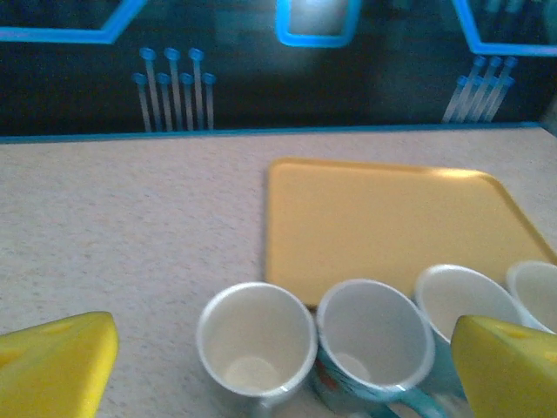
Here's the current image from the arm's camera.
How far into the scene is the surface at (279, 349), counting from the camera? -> 28.1 centimeters
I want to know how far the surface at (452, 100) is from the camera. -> 70.2 centimeters
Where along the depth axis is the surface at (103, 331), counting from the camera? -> 8.7 centimeters
